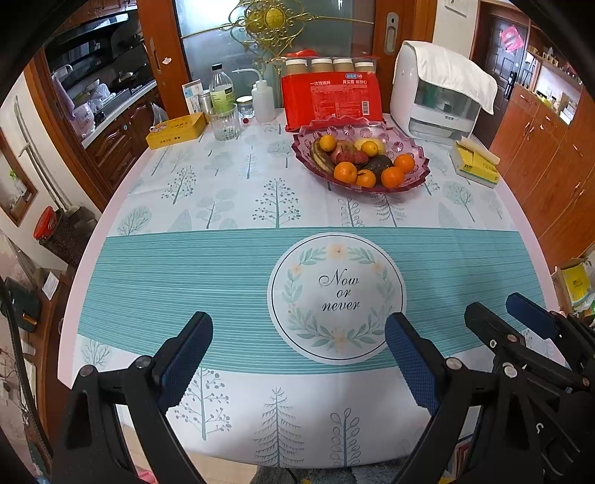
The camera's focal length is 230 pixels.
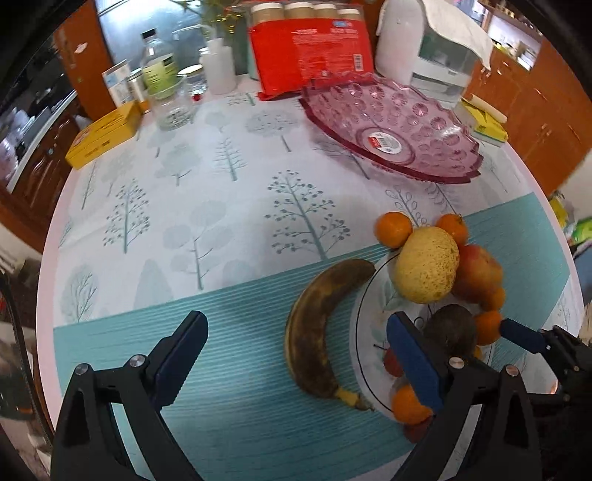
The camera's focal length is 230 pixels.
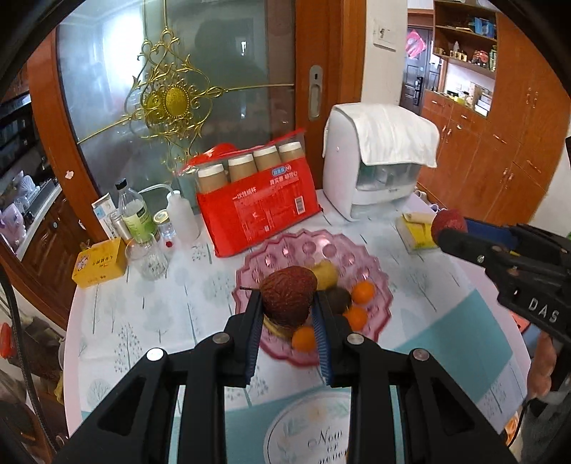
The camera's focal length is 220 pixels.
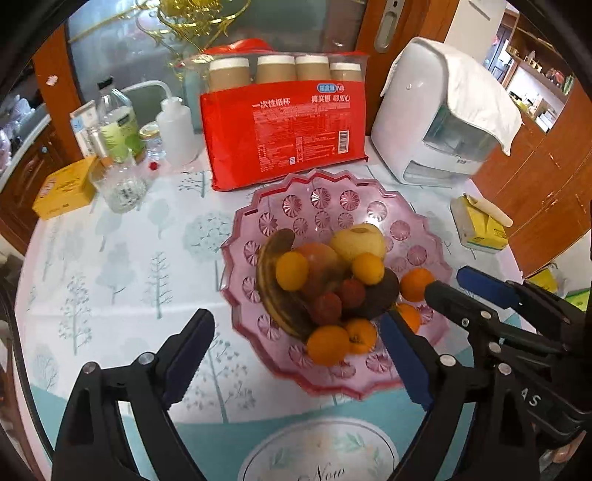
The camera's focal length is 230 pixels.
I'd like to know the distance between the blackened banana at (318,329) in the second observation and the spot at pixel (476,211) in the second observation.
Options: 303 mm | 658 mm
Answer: 303 mm
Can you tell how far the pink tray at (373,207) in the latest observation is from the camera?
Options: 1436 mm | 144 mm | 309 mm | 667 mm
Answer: 309 mm
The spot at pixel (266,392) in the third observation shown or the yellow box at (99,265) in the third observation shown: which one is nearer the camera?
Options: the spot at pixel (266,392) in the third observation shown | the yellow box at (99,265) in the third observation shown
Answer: the spot at pixel (266,392) in the third observation shown
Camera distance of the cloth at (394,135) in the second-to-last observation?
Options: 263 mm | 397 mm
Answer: 397 mm
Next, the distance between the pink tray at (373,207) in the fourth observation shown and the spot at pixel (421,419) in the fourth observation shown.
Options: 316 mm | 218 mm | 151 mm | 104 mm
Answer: 316 mm
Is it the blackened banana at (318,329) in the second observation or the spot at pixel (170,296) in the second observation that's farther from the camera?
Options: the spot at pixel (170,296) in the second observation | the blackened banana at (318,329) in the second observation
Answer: the spot at pixel (170,296) in the second observation
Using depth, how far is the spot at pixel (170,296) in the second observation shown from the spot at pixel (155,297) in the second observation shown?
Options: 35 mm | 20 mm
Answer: 20 mm
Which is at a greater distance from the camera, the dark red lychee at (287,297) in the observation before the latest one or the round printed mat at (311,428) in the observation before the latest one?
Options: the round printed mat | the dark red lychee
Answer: the round printed mat
